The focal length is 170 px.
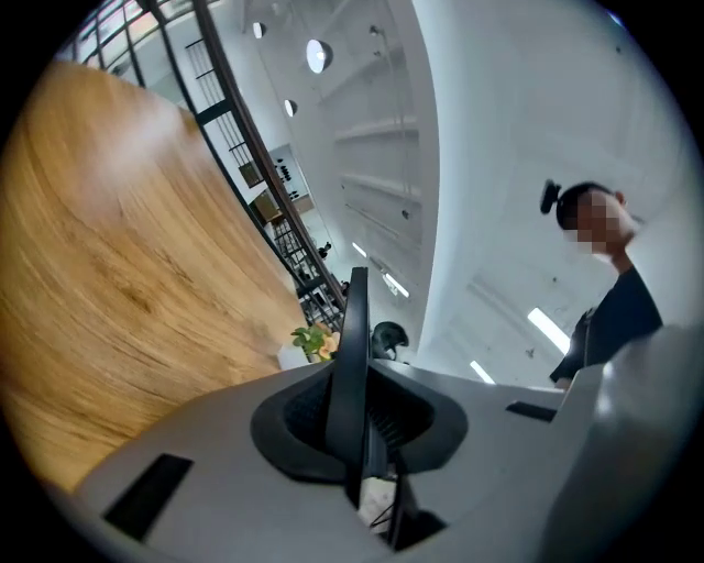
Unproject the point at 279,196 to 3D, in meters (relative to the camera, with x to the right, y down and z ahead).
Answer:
(-0.394, -0.453, 0.807)

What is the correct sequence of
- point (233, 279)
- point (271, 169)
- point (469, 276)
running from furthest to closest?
point (469, 276) > point (271, 169) > point (233, 279)

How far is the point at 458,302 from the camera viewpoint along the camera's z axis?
3572 mm

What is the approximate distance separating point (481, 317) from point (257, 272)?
423.4 centimetres

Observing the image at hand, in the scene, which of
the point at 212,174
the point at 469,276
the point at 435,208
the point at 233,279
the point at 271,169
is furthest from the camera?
the point at 469,276

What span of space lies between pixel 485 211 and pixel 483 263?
3.623ft

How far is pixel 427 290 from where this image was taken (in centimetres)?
233.9

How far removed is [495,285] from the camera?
245.7 cm

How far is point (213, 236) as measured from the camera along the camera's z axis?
325 mm

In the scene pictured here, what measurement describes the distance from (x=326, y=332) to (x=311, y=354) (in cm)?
5.9

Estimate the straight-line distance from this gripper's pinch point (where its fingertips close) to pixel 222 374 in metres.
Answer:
0.211

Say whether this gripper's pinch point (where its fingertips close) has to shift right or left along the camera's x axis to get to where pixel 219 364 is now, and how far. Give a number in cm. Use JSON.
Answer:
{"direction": "left", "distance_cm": 19.3}

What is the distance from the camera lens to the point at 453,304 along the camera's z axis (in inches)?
136.38

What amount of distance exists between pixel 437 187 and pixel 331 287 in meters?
1.265

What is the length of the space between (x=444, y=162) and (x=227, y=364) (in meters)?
1.707

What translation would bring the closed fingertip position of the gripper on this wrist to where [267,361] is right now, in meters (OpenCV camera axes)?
(-0.182, 0.117, 0.191)

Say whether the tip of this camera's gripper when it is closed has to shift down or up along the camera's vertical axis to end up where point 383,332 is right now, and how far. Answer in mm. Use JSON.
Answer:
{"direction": "down", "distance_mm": 235}

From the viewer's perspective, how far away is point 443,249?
6.097 ft

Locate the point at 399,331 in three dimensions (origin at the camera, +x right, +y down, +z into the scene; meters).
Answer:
(0.259, 0.285, 0.861)

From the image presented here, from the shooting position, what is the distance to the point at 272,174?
72.2cm

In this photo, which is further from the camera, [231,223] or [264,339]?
[231,223]

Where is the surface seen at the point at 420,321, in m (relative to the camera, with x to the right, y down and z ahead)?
(1.381, 0.859, 3.153)

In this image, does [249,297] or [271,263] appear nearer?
[249,297]

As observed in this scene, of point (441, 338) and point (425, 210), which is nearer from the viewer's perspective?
point (425, 210)

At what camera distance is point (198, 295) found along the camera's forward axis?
0.207 metres

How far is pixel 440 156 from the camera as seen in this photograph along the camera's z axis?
1037 millimetres

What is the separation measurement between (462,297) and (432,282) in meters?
1.931
